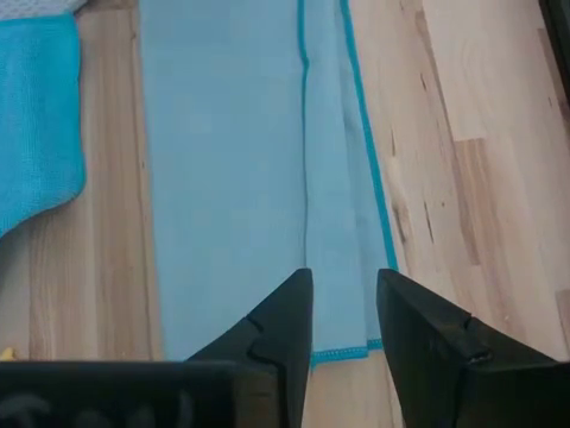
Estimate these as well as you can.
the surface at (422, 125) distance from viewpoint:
280 millimetres.
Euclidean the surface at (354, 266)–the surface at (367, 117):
111 millimetres.
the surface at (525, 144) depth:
274 millimetres.
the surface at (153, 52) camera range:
298 millimetres.
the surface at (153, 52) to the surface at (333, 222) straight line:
188 millimetres.
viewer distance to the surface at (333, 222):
267 millimetres.
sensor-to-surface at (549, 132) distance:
275 millimetres.
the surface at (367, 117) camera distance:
282 millimetres.
